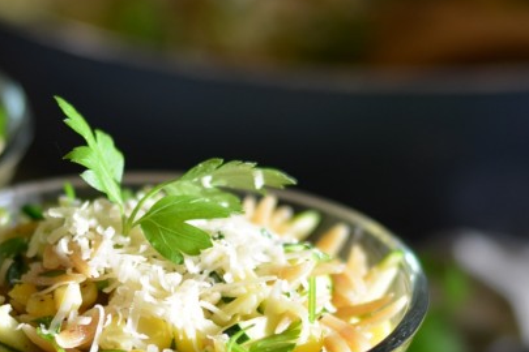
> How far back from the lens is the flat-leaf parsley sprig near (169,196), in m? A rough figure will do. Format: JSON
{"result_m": 0.39}
